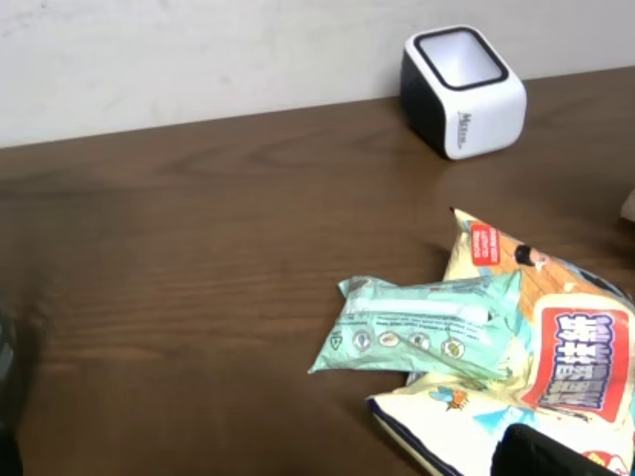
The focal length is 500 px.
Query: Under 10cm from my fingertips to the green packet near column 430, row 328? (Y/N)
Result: N
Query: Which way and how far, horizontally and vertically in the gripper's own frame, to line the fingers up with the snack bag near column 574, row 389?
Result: 16.9cm right, 9.4cm down.
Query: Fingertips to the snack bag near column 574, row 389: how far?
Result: Approximately 23.6cm.
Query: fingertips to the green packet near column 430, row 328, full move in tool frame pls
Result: 10.2cm right, 7.9cm down, 17.1cm forward.
